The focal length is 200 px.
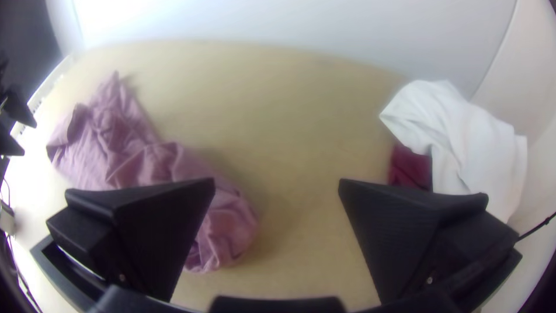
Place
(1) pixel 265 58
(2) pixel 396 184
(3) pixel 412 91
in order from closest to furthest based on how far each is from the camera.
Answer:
(2) pixel 396 184
(3) pixel 412 91
(1) pixel 265 58

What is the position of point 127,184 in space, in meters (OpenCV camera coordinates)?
(-0.180, 0.040, 0.190)

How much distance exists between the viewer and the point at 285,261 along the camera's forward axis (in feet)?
0.618

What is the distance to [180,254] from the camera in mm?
72

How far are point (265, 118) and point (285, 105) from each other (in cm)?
4.1

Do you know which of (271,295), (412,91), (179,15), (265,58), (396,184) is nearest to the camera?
(271,295)

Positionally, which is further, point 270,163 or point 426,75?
point 426,75

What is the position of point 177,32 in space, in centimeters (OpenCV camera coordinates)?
(-33.5, -39.3, 50.3)

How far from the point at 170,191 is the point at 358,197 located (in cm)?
8.1

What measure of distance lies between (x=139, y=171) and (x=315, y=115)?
257 mm

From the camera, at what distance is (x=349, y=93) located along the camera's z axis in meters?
0.334

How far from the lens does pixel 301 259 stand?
190mm

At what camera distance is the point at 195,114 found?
0.287 m

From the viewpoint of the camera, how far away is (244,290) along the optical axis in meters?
0.169

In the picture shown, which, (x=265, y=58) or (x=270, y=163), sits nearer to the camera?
(x=270, y=163)

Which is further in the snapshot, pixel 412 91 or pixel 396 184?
pixel 412 91

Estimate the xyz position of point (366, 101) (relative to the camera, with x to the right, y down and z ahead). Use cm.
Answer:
(15.9, -9.4, 32.4)

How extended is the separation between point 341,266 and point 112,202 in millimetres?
211

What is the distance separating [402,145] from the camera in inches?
9.94

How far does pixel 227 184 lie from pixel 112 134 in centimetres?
20.1

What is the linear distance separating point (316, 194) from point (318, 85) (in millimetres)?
204

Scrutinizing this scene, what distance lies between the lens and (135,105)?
0.287m

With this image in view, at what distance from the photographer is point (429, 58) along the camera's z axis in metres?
0.413
